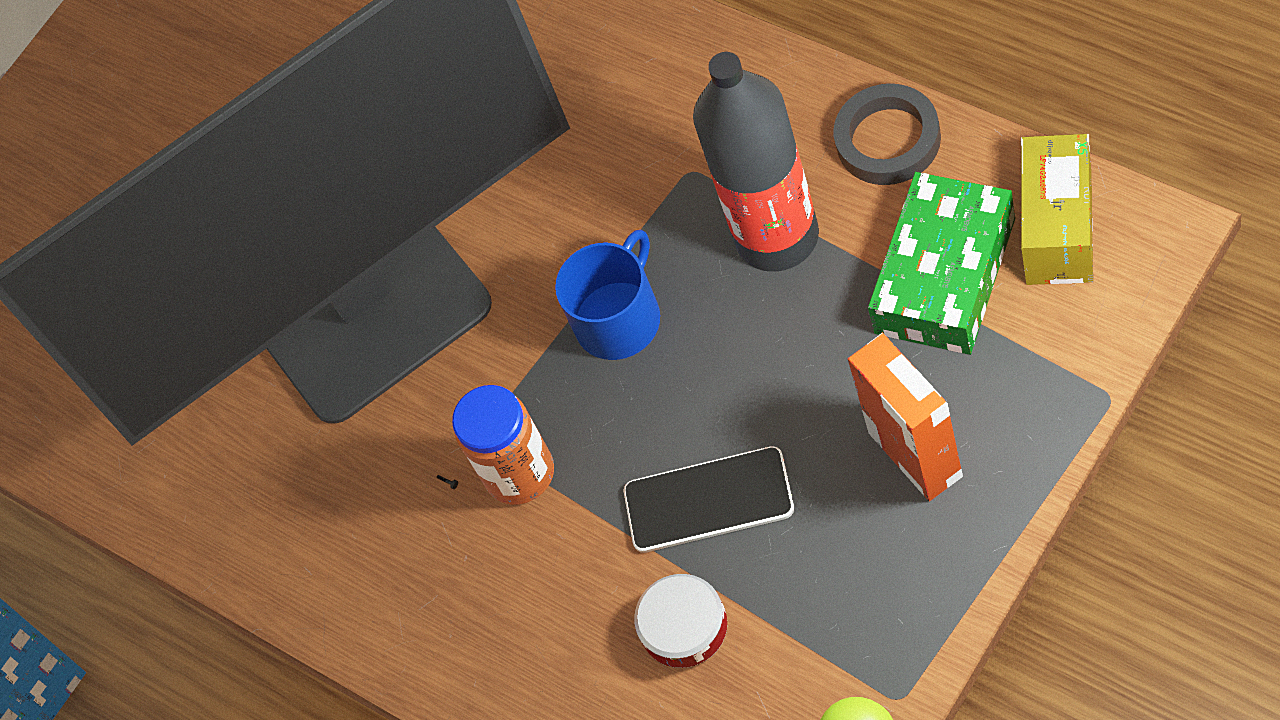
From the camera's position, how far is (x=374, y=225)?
2.460 metres

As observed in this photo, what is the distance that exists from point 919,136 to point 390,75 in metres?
0.574

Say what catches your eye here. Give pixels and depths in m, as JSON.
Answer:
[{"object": "phone", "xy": [708, 499], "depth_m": 2.390}]

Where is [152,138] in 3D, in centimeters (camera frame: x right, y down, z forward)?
(-54.6, -24.8, 274.5)

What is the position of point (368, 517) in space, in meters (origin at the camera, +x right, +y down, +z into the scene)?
(-0.273, 0.159, 2.468)

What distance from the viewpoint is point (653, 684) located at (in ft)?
7.621

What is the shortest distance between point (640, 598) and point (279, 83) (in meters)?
0.589

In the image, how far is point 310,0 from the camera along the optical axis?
2789 mm

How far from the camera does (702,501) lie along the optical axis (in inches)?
94.11

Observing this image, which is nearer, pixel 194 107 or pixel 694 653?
pixel 694 653

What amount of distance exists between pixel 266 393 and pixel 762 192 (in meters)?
0.578

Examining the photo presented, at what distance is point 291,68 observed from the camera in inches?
87.54

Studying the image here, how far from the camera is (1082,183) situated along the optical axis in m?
2.390

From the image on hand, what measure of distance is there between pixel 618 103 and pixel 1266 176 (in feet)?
3.515

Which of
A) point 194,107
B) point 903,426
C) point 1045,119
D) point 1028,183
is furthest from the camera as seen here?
point 1045,119

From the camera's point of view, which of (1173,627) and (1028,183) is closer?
(1028,183)

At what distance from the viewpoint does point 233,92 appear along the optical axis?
9.027 ft

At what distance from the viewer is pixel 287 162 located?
2.311 meters
